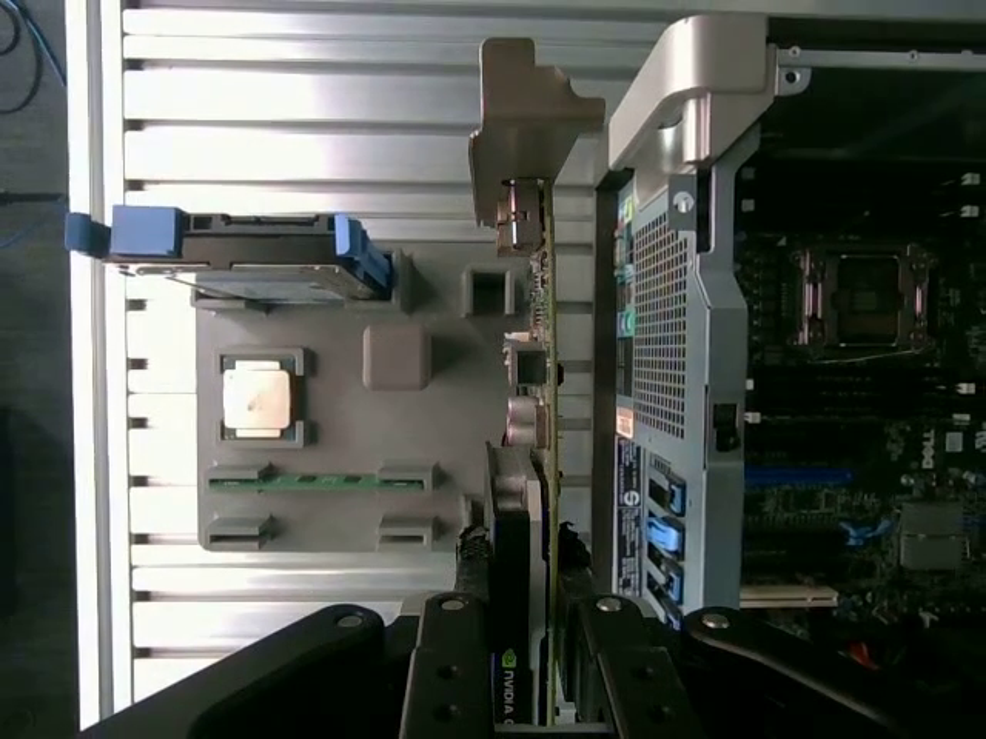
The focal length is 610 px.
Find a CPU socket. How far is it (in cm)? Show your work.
Location: (865, 291)
Endpoints: (801, 299), (928, 302)
Apparent size = √((928 − 801)² + (302 − 299)²) = 127 px
Physical size ≈ 8.8 cm
Distance from the camera = focal length × physical size ÷ apparent size = 610 × 8.8 ÷ 127 = 42.3 cm
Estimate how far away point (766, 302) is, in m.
0.397
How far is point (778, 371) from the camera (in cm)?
40.0
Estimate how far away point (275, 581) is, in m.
0.416
